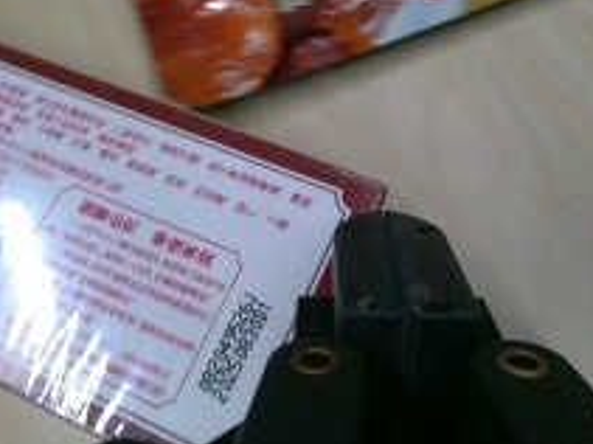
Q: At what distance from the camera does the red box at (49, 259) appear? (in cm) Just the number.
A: 13.1
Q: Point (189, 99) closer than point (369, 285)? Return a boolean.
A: false
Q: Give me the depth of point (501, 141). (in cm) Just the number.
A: 13.5
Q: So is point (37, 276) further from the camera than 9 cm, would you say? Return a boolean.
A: true
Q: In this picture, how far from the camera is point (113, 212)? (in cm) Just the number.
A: 13.3
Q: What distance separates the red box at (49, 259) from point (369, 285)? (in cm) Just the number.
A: 8.0
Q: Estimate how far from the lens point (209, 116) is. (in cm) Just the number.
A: 14.6
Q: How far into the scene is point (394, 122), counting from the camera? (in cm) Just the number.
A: 14.0
